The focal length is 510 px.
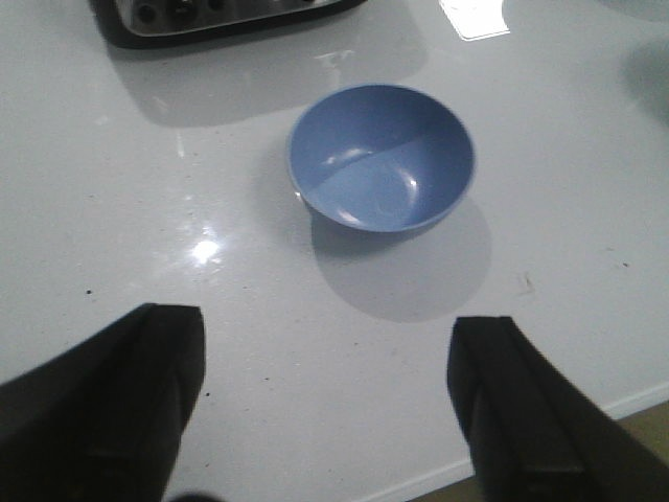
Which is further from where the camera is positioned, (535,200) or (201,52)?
(201,52)

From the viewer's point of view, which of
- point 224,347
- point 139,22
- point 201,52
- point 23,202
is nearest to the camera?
point 224,347

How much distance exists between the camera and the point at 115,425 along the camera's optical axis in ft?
0.25

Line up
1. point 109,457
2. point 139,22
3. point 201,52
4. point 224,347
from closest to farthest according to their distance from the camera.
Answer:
point 109,457 < point 224,347 < point 139,22 < point 201,52

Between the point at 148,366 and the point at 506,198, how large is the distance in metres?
0.36

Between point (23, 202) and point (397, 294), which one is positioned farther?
point (23, 202)

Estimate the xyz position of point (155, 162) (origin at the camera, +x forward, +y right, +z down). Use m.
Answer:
(0.427, -0.149, -0.054)

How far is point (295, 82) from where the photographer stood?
1.571 ft

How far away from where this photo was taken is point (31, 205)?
0.40 metres

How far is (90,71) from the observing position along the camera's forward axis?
1.585 ft

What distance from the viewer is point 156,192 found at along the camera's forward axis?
1.349 feet

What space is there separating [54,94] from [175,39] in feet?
0.39

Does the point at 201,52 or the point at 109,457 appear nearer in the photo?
the point at 109,457

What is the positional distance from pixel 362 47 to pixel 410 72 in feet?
0.19

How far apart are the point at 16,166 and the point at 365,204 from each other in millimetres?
288

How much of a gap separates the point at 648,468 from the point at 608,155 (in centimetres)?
41.7

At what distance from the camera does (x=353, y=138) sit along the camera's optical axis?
41.9 centimetres

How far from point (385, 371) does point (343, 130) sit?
0.19 metres

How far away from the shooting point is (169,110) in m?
0.46

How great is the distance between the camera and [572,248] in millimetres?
383

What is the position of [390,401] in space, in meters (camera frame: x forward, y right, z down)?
(0.328, 0.035, 0.111)

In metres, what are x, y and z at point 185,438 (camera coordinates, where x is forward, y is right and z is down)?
(0.316, -0.092, 0.129)

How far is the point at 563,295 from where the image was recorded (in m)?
0.36
